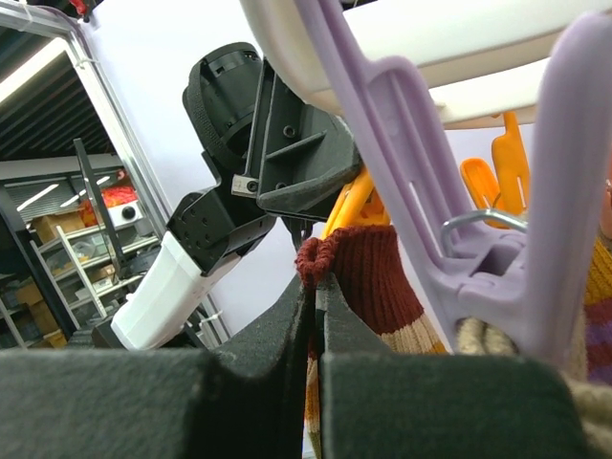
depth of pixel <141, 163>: 81 cm.
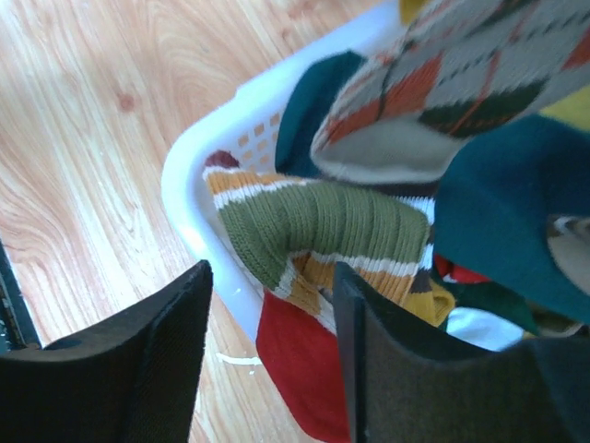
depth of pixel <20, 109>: 29 cm.
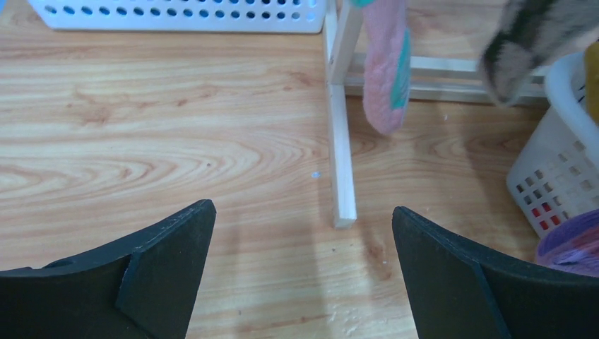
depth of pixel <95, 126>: 25 cm.
